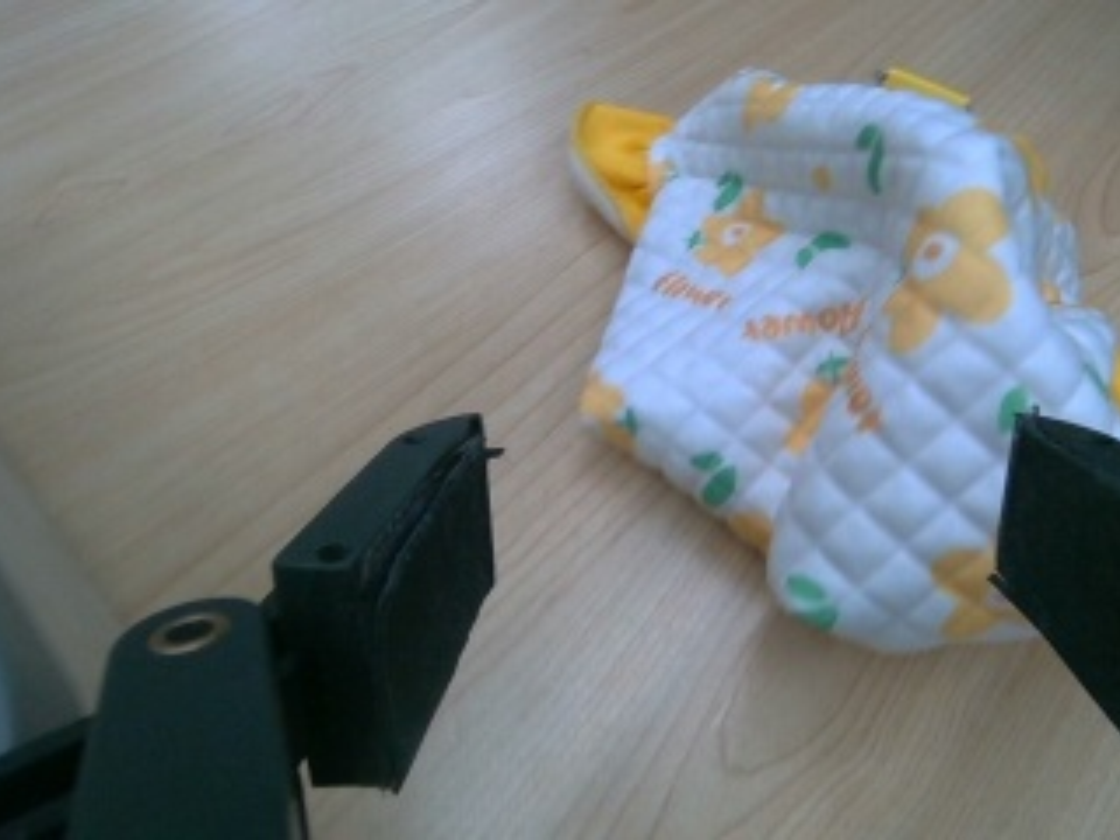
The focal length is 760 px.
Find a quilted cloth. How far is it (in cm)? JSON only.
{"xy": [904, 218], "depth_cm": 17.4}
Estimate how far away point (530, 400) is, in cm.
22.1
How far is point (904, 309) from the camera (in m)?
0.157
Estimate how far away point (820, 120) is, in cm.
19.5
